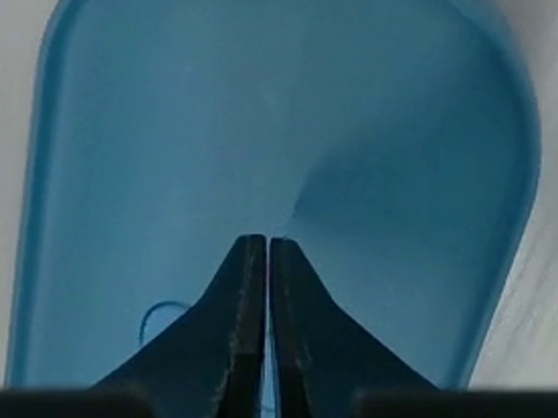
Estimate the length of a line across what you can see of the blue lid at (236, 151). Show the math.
Actual size ≈ 10.2 cm
Endpoints: (31, 151), (538, 151)
Apparent size = 538 − 31 = 507 px
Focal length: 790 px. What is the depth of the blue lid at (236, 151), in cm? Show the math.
Depth = focal length × actual size / apparent size = 790 × 10.2 / 507 = 15.9 cm
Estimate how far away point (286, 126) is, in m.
0.153
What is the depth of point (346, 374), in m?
0.084
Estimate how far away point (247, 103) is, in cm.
15.3
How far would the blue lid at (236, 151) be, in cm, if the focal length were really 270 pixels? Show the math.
Depth = focal length × actual size / apparent size = 270 × 10.2 / 507 = 5.4 cm
